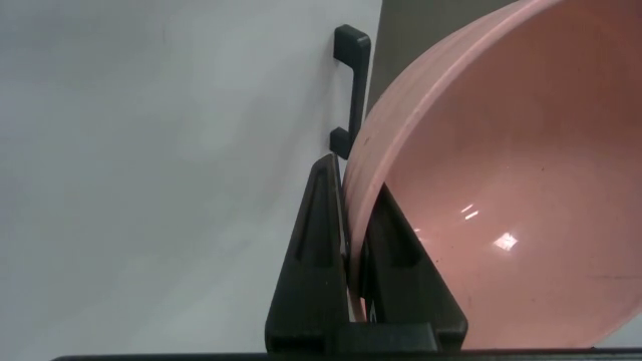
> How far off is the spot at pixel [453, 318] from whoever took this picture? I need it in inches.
Approximately 2.5 in
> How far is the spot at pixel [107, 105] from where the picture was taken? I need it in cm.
Approximately 13.2 cm
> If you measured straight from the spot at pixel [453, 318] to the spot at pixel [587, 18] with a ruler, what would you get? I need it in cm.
Approximately 10.1 cm
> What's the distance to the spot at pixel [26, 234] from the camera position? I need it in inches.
Approximately 5.5 in
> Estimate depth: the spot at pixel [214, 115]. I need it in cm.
Approximately 17.3 cm
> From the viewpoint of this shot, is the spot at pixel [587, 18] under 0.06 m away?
No
